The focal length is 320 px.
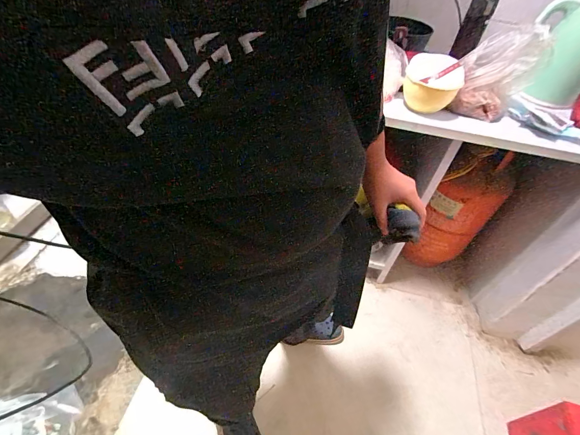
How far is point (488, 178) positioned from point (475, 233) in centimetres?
21.7

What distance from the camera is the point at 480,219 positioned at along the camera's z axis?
119.8 cm

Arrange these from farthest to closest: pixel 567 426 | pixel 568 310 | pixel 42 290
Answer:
pixel 42 290 > pixel 568 310 > pixel 567 426

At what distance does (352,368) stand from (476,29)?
44.54 inches

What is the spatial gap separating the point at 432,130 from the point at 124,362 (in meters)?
1.205

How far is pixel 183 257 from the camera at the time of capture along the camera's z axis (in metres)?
0.368

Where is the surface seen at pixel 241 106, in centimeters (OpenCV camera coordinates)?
(-5.0, -11.2, 32.6)

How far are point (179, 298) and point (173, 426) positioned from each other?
804 mm

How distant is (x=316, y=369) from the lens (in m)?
1.131

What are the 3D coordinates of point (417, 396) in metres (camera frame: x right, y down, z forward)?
(0.434, 0.614, 1.084)

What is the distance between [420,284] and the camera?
1.343 metres

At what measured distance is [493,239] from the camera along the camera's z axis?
123.2 centimetres

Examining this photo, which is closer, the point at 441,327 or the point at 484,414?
the point at 484,414

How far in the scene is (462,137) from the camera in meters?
0.812

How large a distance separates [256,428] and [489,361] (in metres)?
0.873

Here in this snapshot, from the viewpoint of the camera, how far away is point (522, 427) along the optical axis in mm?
939

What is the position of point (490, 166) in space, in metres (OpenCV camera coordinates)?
(0.708, -0.180, 1.130)

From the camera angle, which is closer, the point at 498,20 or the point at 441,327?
the point at 498,20

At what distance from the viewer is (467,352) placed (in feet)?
3.893

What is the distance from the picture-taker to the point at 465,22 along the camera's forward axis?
90.8 centimetres

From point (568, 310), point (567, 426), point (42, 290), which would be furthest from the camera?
point (42, 290)

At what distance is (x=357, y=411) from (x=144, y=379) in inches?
27.99
